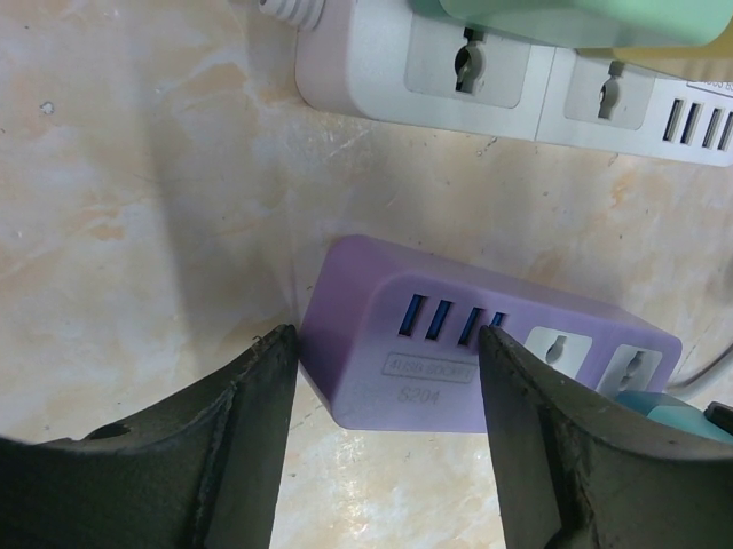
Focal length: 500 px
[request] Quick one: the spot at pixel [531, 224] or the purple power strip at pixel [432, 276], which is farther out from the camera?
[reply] The spot at pixel [531, 224].
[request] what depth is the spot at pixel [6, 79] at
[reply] 10.3 centimetres.
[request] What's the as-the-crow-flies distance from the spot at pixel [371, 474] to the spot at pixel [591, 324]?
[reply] 10.0 centimetres.
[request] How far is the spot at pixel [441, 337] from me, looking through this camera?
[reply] 13.7 centimetres.
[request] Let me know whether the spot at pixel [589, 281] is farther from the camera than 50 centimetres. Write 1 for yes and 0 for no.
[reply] 0
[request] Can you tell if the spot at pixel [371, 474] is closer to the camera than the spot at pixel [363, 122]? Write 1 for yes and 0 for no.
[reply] 0
